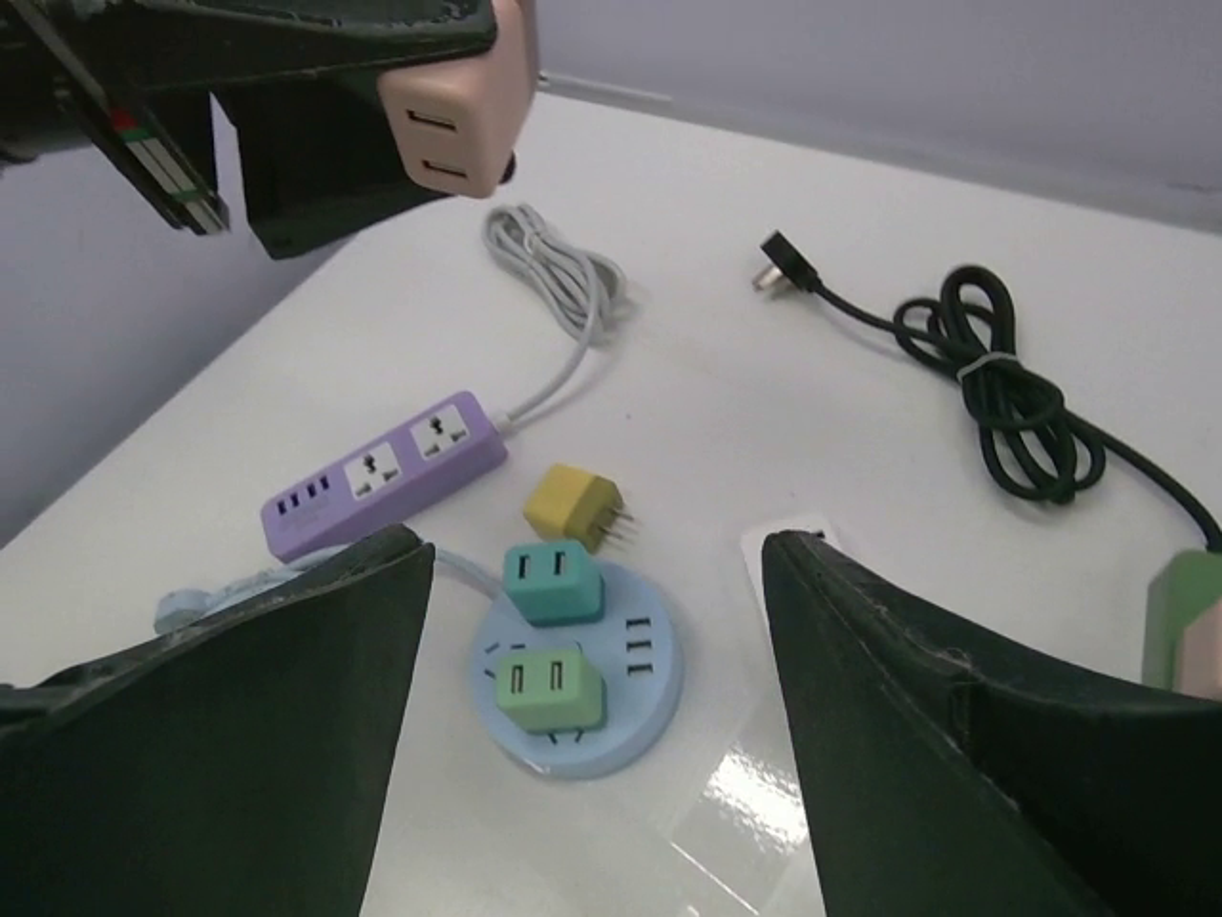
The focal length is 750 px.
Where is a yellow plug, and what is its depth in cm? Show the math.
Pixel: (575, 505)
Endpoints: (531, 496), (616, 518)
Apparent size = √((616 − 531)² + (518 − 496)²) = 88 px
True size ≈ 5.1 cm
Distance from the camera = focal length × true size ÷ apparent size = 750 × 5.1 ÷ 88 = 43.5 cm
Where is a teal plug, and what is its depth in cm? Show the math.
Pixel: (554, 581)
Endpoints: (505, 587), (602, 580)
Apparent size = √((602 − 505)² + (587 − 580)²) = 97 px
True size ≈ 4.8 cm
Distance from the camera = focal length × true size ÷ apparent size = 750 × 4.8 ÷ 97 = 37.1 cm
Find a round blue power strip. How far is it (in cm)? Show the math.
Pixel: (634, 648)
Endpoints: (479, 709), (678, 643)
Apparent size = √((678 − 479)² + (709 − 643)²) = 210 px
True size ≈ 10.4 cm
Distance from the camera = focal length × true size ÷ apparent size = 750 × 10.4 ÷ 210 = 37.1 cm
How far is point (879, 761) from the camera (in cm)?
8.9
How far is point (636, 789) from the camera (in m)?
0.36
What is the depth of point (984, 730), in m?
0.07
